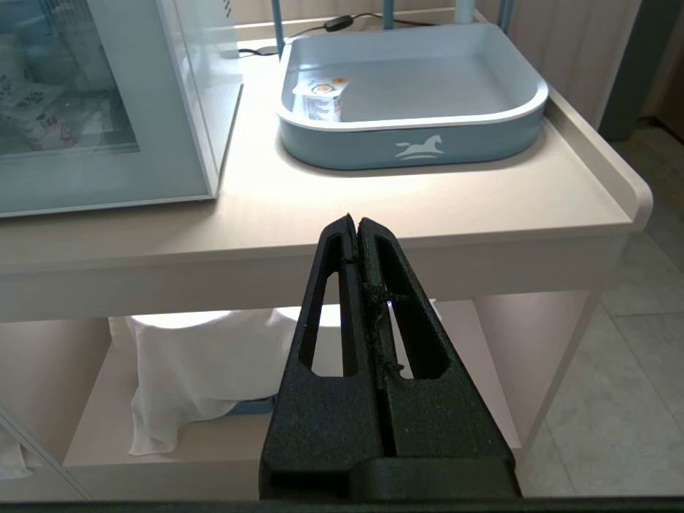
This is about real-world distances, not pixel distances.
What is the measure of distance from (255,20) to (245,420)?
81.3 centimetres

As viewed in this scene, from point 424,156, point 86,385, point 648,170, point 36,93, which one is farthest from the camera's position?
point 648,170

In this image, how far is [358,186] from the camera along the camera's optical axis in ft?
1.775

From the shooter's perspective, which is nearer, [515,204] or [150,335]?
[515,204]

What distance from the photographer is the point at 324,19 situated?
97.4 centimetres

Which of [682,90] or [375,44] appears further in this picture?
[682,90]

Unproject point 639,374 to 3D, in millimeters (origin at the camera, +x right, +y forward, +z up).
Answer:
(833, 1356, -333)

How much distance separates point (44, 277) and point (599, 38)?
1131 mm

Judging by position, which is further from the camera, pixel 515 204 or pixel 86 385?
pixel 86 385

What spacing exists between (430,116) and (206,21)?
1.033ft

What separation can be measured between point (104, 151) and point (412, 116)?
40.3 centimetres

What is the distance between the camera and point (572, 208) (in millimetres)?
490

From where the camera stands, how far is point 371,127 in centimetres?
53.4

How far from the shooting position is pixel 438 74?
0.763m

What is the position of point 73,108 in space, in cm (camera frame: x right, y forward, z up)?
(-26.1, 43.9, 14.4)

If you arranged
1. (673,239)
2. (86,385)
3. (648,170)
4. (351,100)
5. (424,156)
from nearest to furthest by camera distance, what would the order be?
(424,156) → (351,100) → (86,385) → (673,239) → (648,170)

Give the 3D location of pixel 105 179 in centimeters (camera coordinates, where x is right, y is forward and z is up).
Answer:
(-25.5, 48.8, 8.2)

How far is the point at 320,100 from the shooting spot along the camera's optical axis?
0.589 meters

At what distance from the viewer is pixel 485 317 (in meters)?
0.970

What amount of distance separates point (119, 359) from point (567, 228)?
2.905ft

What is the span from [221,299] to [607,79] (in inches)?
40.79

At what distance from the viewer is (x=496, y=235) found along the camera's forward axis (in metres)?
0.472

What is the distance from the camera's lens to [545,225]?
0.473 metres
